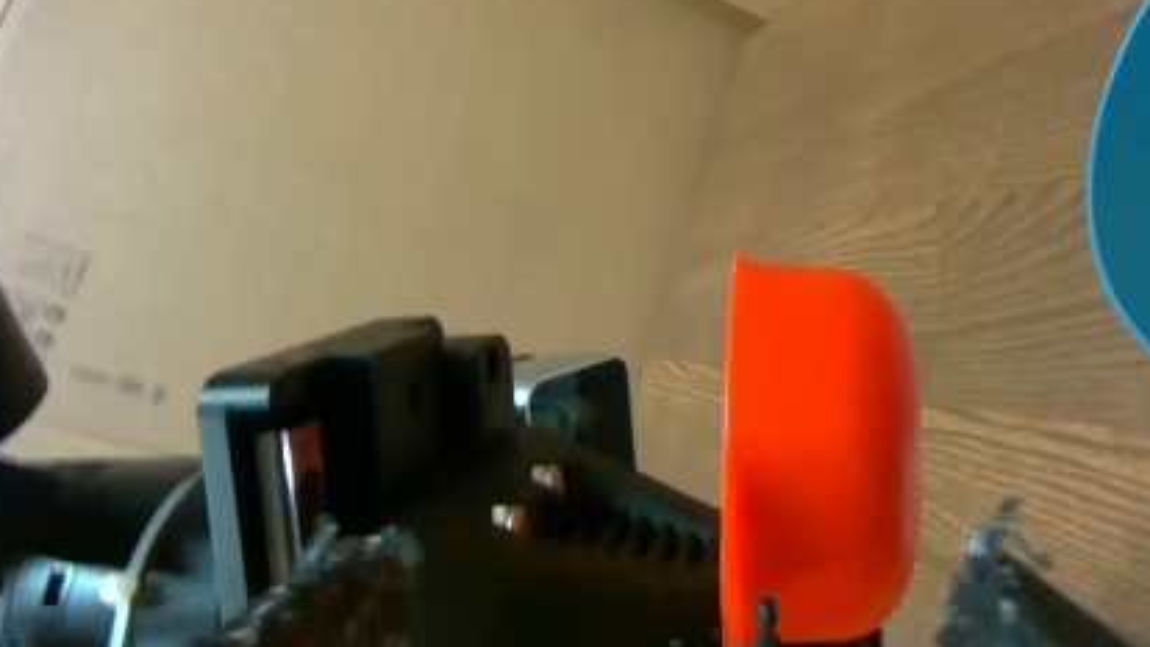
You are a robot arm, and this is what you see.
The true length of the orange plastic scoop, not its pixel size, is 5.2 cm.
